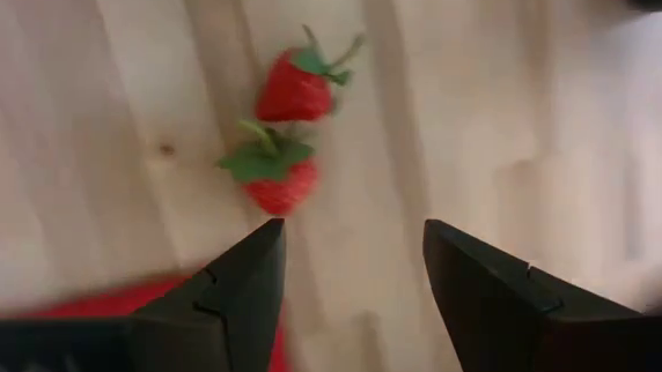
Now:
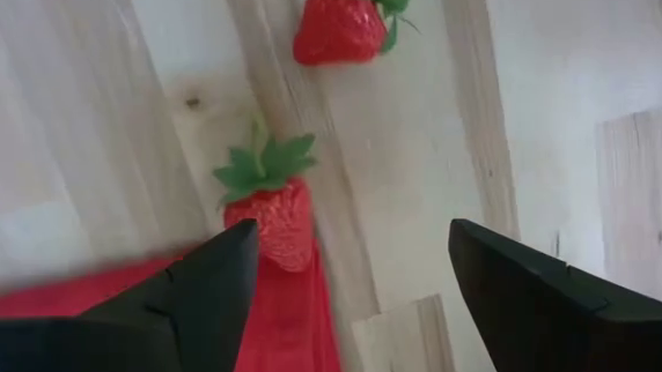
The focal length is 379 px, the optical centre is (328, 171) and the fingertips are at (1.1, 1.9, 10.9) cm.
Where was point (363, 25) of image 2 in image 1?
[315, 95]
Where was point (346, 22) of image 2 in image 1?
[301, 92]
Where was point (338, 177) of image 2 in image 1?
[293, 213]
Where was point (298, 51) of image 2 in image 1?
[260, 111]
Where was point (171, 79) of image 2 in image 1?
[148, 128]
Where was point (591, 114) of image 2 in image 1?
[489, 161]
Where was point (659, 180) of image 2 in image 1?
[540, 214]
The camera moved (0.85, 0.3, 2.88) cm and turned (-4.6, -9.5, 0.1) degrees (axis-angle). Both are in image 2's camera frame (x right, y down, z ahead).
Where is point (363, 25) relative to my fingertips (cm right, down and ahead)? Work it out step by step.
Same point in image 1: (315, 95)
Lens distortion: small
With the camera's turn undone = (315, 95) rotated by (4.6, 9.5, -0.1) degrees = (378, 62)
Disparity in y = 62 − 25 = 37 px
Pixels from centre = 62 − 171 = -109 px
Depth = (focal length × move down − pixels from centre × move ahead) ÷ disparity = (379 × 0.3 − (-109) × 2.88) ÷ 37 = (113.7 − (-313.92)) ÷ 37 = 427.62 ÷ 37 = 11.6 cm
Right of the camera = (x − centre x) × depth ÷ focal length = (363 − 328) × 11.6 ÷ 379 = 1.1 cm
Down from the camera = (y − centre y) × depth ÷ focal length = (25 − 171) × 11.6 ÷ 379 = -4.5 cm
Offset = (right, down, depth) − fingertips = (1.1, -4.5, 11.6) − (1.1, 1.9, 10.9) = (0.0, -6.4, 0.7) cm
Between the fingers? no
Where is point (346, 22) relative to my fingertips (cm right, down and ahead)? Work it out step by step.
Same point in image 1: (301, 92)
Lens distortion: small
With the camera's turn undone = (301, 92) rotated by (4.6, 9.5, -0.1) degrees = (364, 59)
Disparity in y = 59 − 22 = 37 px
Pixels from centre = 59 − 171 = -112 px
Depth = (focal length × move down − pixels from centre × move ahead) ÷ disparity = (379 × 0.3 − (-112) × 2.88) ÷ 37 = (113.7 − (-322.56)) ÷ 37 = 436.26 ÷ 37 = 11.8 cm
Right of the camera = (x − centre x) × depth ÷ focal length = (346 − 328) × 11.8 ÷ 379 = 0.6 cm
Down from the camera = (y − centre y) × depth ÷ focal length = (22 − 171) × 11.8 ÷ 379 = -4.6 cm
Offset = (right, down, depth) − fingertips = (0.6, -4.6, 11.8) − (1.1, 1.9, 10.9) = (-0.5, -6.5, 0.9) cm
Between the fingers? no
